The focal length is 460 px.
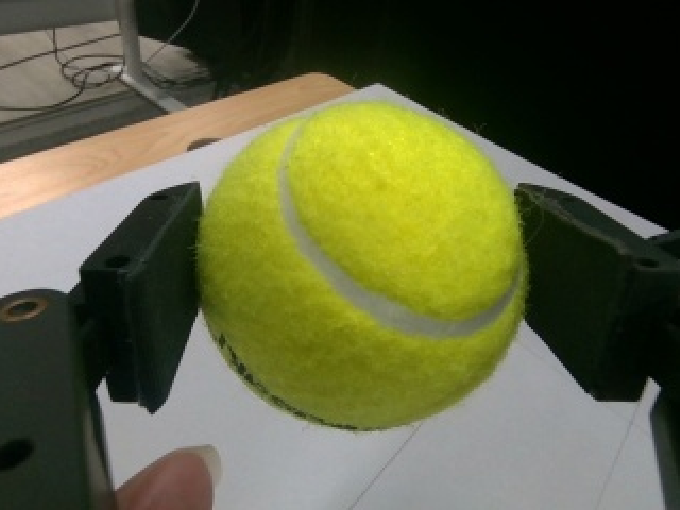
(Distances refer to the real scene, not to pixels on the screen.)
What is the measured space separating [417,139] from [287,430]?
0.207 meters

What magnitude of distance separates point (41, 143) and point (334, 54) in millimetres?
1036

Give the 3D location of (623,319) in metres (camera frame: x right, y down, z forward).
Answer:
(0.047, 0.011, 0.077)

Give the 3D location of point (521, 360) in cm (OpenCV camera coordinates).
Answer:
(12.0, 6.9, 30.6)

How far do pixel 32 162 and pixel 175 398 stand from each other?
0.295 metres

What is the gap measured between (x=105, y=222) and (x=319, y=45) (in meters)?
1.346

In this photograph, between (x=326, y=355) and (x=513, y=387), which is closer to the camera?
(x=326, y=355)

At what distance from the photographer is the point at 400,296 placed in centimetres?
6.4

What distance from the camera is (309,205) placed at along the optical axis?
0.065 meters

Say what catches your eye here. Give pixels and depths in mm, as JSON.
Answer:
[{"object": "held tennis ball", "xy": [360, 260], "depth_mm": 63}]

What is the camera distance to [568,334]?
3.49 inches

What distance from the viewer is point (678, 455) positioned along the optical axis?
6.8 cm

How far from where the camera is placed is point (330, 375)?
0.067m

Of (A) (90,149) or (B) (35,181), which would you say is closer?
(B) (35,181)

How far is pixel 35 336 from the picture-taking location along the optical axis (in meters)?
0.063

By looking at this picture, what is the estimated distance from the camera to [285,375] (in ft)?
0.228

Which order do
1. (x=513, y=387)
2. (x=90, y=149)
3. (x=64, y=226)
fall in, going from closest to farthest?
1. (x=513, y=387)
2. (x=64, y=226)
3. (x=90, y=149)

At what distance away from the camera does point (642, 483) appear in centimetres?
25.8
